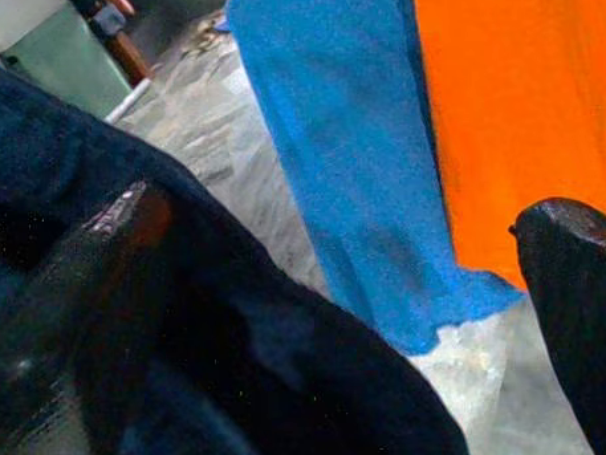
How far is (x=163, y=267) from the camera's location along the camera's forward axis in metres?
0.093

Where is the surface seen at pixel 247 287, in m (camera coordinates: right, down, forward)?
(-0.014, 0.015, 0.134)

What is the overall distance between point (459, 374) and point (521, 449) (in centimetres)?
14.4

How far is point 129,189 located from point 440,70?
0.490 meters

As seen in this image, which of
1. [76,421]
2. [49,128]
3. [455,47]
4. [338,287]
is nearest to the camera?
[76,421]

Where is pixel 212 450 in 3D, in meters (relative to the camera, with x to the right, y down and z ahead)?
(-0.025, 0.061, 0.150)

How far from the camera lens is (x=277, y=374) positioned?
0.490 feet

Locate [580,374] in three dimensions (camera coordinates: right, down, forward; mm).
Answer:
(42, 22, 81)

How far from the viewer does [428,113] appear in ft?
2.125

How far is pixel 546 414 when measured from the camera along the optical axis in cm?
78.8

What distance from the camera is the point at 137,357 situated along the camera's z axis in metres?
0.082

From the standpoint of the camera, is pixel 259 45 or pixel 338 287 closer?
pixel 259 45

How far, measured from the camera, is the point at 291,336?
5.76 inches

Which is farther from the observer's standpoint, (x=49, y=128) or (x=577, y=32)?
(x=577, y=32)

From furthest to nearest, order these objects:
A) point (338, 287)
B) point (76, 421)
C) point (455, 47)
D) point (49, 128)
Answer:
point (338, 287) > point (455, 47) > point (49, 128) > point (76, 421)

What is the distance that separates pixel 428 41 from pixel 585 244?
474 millimetres

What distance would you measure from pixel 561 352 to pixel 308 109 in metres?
0.522

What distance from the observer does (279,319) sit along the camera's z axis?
0.143 metres

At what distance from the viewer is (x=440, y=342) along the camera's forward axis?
0.933m

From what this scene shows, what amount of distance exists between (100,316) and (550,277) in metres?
0.070

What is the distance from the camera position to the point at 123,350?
77 mm

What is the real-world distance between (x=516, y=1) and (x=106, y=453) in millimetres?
594

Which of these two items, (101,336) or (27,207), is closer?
(101,336)
